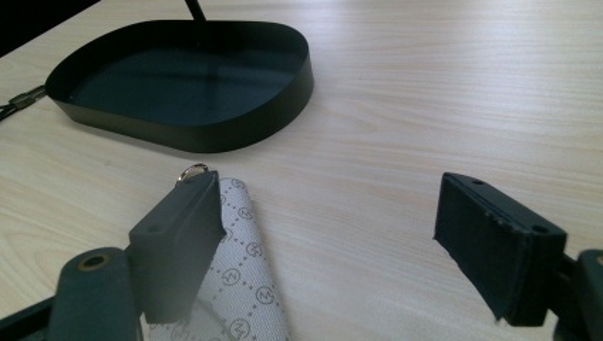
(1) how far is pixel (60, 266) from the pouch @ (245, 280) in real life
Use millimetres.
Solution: 143
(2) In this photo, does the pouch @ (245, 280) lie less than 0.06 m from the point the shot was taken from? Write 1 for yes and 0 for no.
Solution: 0
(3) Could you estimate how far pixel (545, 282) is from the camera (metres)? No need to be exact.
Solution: 0.06
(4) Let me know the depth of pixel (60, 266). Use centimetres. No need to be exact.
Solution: 20
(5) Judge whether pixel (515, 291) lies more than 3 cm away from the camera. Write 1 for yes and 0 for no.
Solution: 1
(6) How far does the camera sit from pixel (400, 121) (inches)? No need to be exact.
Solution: 9
